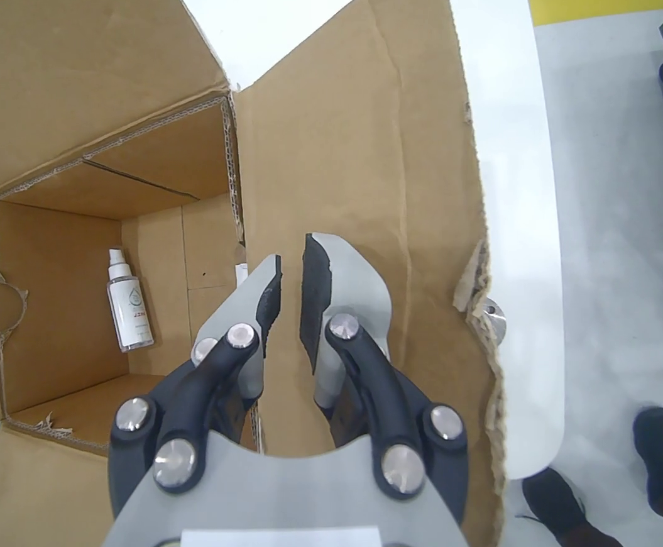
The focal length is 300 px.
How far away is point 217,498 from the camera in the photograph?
0.05 m

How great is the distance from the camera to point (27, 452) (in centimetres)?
22.0

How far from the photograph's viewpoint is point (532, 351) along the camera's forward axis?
270 mm

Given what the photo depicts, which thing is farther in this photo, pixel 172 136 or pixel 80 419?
pixel 80 419

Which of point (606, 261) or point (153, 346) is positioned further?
point (606, 261)

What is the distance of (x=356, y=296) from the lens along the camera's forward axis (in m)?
0.10

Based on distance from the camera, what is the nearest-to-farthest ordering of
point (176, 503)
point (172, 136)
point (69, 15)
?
point (176, 503) < point (69, 15) < point (172, 136)

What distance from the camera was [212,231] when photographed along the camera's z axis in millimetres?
357

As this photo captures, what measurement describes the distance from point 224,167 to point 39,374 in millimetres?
300

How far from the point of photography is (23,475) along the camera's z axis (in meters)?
0.21

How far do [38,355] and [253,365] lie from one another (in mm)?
363

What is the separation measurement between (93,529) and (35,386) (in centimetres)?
20.0

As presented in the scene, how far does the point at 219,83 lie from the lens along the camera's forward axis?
0.17 metres

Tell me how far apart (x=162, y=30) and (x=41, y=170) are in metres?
0.20

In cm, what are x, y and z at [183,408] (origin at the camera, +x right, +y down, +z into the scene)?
(-3.3, 3.0, 6.4)

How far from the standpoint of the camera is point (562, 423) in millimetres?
266

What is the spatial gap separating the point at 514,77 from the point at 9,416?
0.58 meters

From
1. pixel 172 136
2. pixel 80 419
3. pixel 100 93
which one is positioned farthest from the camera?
pixel 80 419

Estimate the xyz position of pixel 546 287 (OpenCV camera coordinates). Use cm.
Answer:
(17.9, 1.2, 26.6)

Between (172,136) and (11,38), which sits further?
(172,136)

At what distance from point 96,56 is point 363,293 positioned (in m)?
0.20

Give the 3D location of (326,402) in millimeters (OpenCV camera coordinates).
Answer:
(-2, 39, 92)

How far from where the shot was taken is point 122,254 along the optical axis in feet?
1.22
